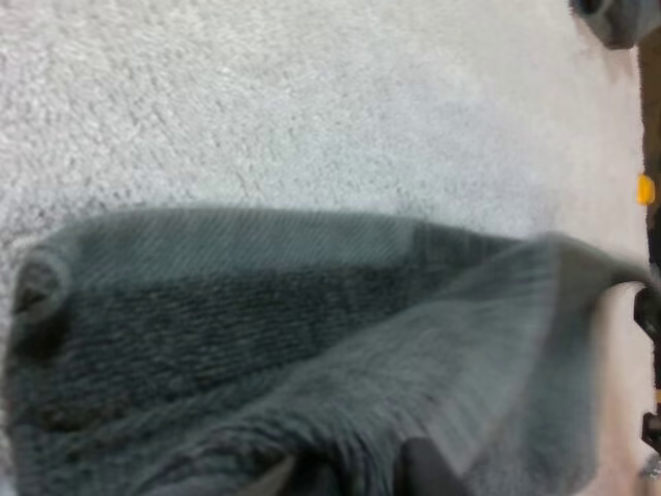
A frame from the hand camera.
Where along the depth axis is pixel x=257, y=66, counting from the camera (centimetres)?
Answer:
Looks like 17.7 centimetres.
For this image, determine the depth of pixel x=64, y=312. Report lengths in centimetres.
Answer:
9.4 centimetres or so.
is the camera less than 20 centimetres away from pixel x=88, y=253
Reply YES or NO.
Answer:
YES
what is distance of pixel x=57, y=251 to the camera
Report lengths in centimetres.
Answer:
Close to 9.3 centimetres.
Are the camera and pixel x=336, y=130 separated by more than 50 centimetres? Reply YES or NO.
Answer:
NO
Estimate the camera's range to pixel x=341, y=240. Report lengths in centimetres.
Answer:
Roughly 14.2 centimetres from the viewpoint.
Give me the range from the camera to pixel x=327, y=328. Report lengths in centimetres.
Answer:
I'd say 13.3 centimetres.
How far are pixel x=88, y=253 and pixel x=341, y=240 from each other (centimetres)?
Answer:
5.9 centimetres
